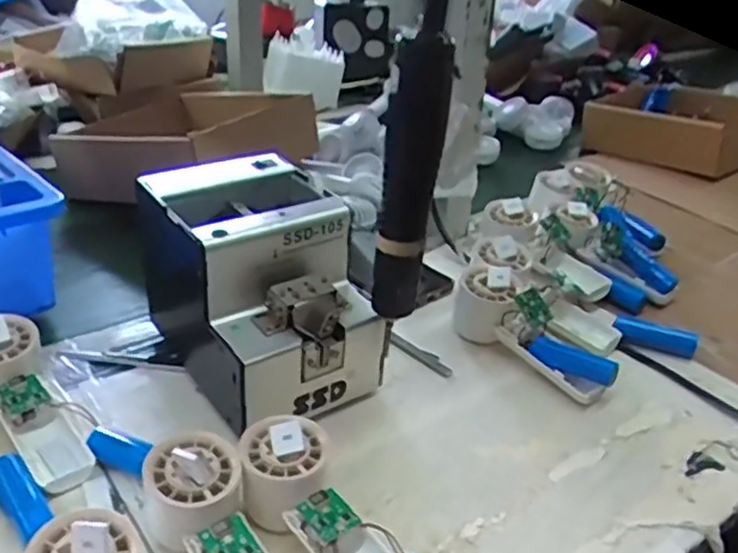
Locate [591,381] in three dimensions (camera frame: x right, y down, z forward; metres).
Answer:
(0.181, 0.085, 0.576)

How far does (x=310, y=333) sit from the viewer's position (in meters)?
0.511

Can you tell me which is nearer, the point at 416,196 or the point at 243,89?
the point at 416,196

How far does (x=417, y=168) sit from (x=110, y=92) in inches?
26.95

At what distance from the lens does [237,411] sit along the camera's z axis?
50.1cm

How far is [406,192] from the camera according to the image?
1.533 ft

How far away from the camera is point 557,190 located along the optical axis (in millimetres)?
830

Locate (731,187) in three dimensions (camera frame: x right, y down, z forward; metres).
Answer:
(0.504, -0.124, 0.983)

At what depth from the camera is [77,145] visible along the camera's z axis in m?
0.826

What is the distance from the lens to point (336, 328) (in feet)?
1.707

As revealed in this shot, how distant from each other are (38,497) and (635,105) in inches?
35.75

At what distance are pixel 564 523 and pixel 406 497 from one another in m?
0.107

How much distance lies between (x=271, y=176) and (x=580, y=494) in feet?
1.125

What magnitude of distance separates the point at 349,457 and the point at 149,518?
13.8cm

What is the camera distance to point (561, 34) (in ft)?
4.752

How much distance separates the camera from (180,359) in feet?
1.933

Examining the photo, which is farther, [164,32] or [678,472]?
[164,32]

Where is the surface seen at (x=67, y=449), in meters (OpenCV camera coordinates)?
(-0.210, 0.121, 0.493)

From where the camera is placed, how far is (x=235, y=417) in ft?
1.660

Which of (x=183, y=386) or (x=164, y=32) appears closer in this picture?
(x=183, y=386)

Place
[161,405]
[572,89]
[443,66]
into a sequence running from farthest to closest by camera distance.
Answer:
[572,89] > [161,405] > [443,66]

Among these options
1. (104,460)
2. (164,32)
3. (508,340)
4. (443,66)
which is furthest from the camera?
(164,32)

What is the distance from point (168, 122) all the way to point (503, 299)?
0.609 meters
